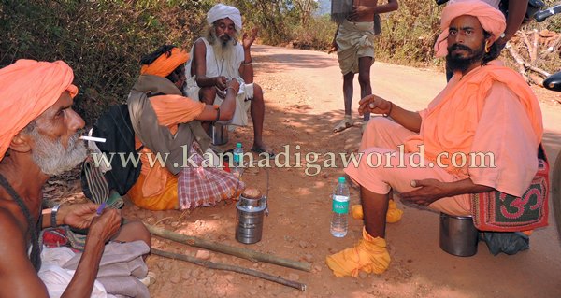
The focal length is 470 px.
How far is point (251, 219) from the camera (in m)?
3.465
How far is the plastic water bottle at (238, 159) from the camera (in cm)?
483.2
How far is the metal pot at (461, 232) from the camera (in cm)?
330.5
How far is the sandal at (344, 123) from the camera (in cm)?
647.7
